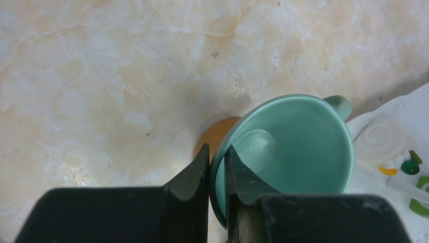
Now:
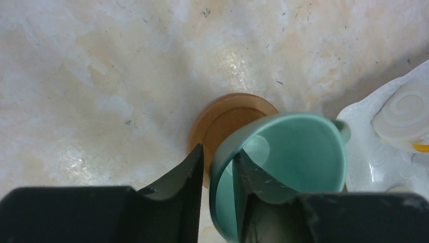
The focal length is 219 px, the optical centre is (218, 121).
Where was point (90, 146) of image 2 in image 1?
[117, 151]
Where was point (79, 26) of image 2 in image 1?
[120, 60]
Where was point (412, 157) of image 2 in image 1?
[386, 181]
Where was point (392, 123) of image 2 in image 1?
[364, 150]
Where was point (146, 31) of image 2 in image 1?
[169, 66]
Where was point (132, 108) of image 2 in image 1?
[152, 123]
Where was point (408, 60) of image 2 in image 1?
[380, 98]
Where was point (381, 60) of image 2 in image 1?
[356, 97]
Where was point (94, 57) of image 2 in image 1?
[128, 83]
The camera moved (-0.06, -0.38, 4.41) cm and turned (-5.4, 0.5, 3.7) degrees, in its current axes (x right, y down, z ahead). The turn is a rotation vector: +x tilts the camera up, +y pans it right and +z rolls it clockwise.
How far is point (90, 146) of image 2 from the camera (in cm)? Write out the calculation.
In image 1: (117, 151)
Lens distortion: small
Without the rotation = (117, 151) rotated by (5.4, -0.5, -3.7) degrees = (117, 137)
Shift in x = 117 - 90 = 27 px
Pixels from centre = 117 - 218 = -101 px
Depth = (focal length * move right - pixels from centre * move ahead) / shift = (219 * (-0.06) - (-101) * 4.41) / 27 = (-13.14 - (-445.41)) / 27 = 432.27 / 27 = 16.0 cm
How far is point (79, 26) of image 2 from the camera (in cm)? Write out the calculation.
In image 1: (120, 60)
Lens distortion: small
Without the rotation = (120, 60) rotated by (5.4, -0.5, -3.7) degrees = (110, 44)
Shift in x = 110 - 79 = 31 px
Pixels from centre = 110 - 218 = -108 px
Depth = (focal length * move right - pixels from centre * move ahead) / shift = (219 * (-0.06) - (-108) * 4.41) / 31 = (-13.14 - (-476.28)) / 31 = 463.14 / 31 = 14.9 cm
